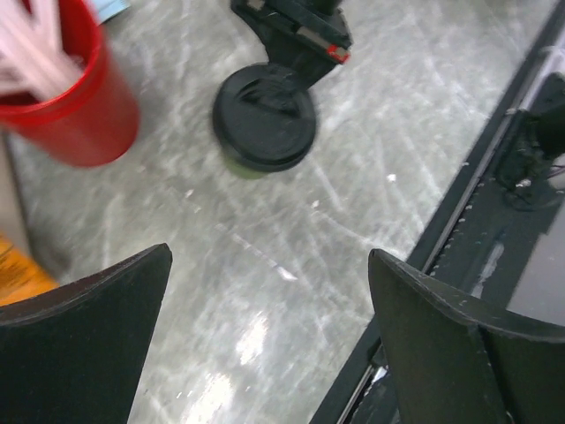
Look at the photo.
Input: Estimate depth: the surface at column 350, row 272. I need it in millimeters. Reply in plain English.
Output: 406 millimeters from the camera.
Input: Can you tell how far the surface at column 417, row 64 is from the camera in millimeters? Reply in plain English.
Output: Its depth is about 454 millimeters.
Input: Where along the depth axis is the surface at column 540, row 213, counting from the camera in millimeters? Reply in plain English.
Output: It's 471 millimeters away.
